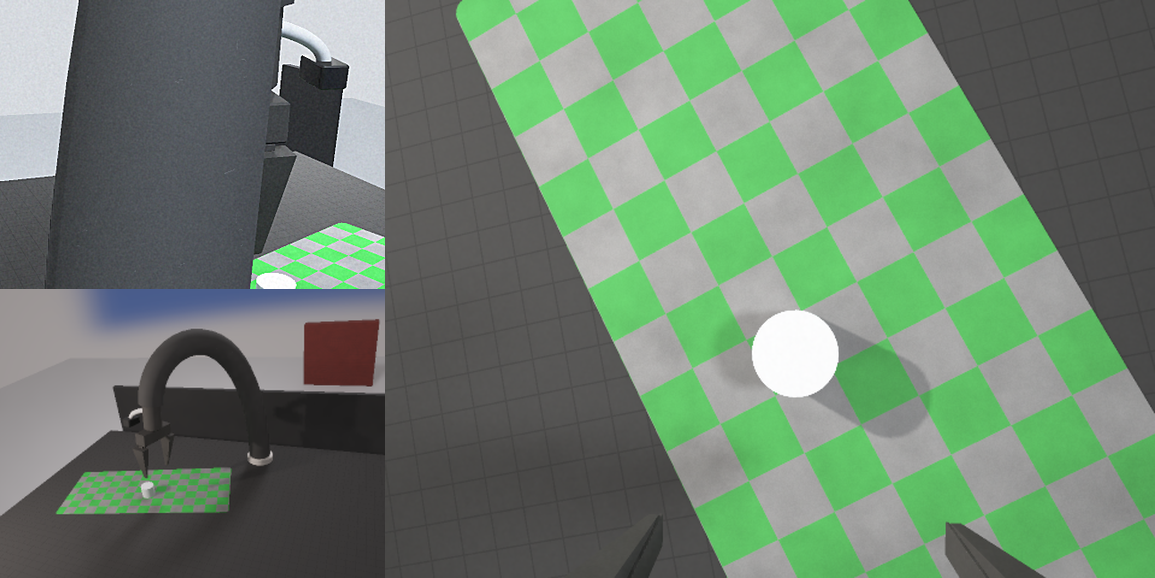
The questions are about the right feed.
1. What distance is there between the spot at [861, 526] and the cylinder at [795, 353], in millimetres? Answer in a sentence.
Going straight from the spot at [861, 526] to the cylinder at [795, 353] covers 109 millimetres.
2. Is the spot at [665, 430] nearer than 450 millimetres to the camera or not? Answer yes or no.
yes
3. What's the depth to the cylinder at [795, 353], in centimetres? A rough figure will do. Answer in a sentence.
Seen from the camera, the cylinder at [795, 353] lies at a depth of 21 centimetres.
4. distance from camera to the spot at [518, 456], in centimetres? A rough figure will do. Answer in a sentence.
The camera sees the spot at [518, 456] at a depth of 26 centimetres.
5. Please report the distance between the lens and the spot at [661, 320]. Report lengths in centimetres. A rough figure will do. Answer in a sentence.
Along the camera's viewing axis, the spot at [661, 320] is 26 centimetres out.
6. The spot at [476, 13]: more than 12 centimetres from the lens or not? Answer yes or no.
yes
